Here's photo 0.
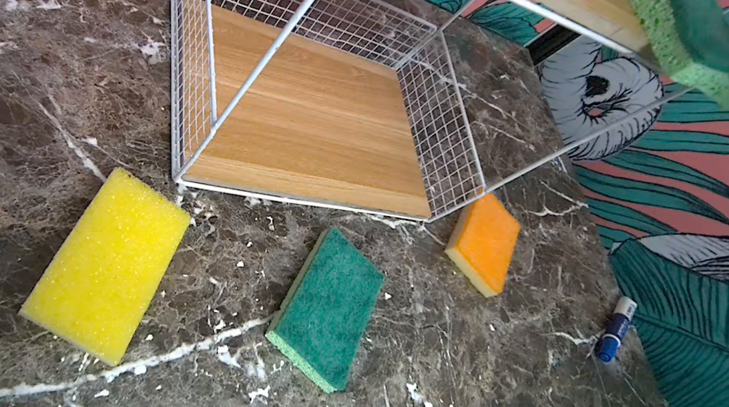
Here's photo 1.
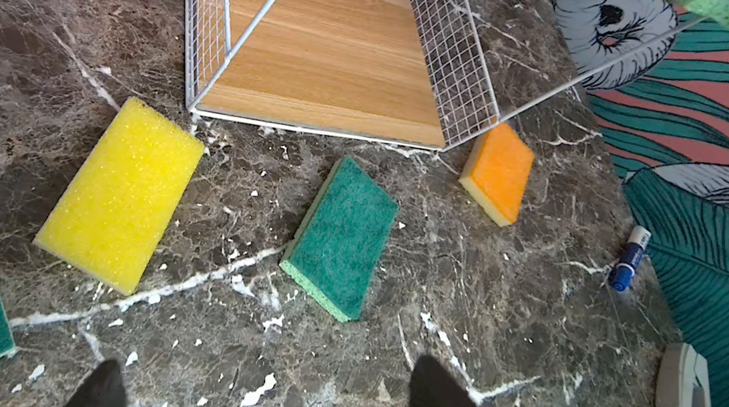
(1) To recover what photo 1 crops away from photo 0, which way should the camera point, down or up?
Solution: up
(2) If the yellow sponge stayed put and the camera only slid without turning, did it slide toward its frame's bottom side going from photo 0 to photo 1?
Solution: yes
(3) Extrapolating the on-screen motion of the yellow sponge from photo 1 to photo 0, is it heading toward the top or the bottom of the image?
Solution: the bottom
